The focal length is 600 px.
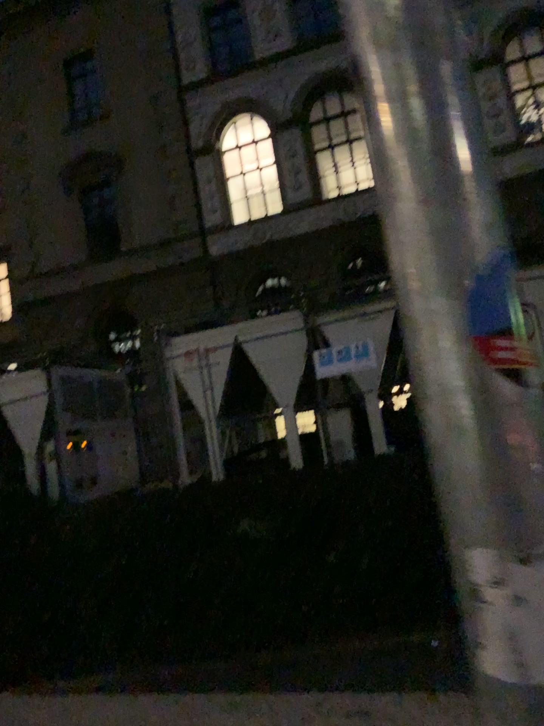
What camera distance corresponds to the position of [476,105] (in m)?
0.38

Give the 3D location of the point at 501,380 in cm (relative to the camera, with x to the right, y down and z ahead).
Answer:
(13, 1, 35)

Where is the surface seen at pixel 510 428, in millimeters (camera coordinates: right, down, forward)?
(137, 42, 345)

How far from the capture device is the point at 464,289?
358mm

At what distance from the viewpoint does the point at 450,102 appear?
0.38 metres

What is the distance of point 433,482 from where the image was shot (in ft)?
1.28

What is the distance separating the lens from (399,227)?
382 millimetres

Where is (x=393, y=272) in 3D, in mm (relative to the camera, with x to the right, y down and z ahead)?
(81, -55, 398)

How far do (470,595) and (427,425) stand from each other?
0.10m

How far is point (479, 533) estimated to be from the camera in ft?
1.15

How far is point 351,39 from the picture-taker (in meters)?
0.43

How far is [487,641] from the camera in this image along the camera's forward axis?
0.35 m

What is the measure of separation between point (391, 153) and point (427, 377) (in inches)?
5.7

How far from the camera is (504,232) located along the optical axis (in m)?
0.37
